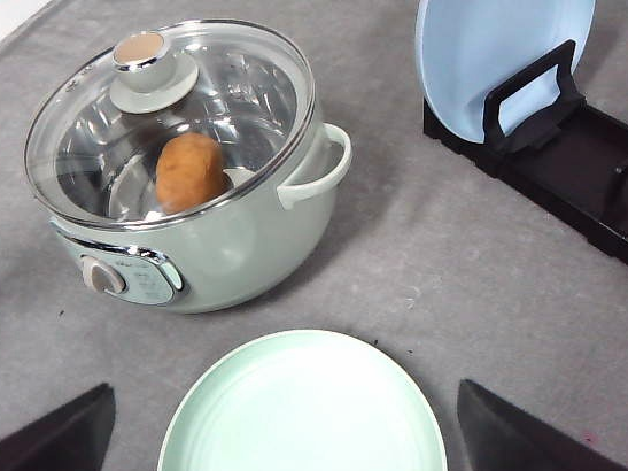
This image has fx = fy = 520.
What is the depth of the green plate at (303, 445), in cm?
36.4
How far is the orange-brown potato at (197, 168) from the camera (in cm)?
45.7
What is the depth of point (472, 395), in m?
0.118
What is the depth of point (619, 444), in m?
0.346
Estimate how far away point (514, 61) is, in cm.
48.7
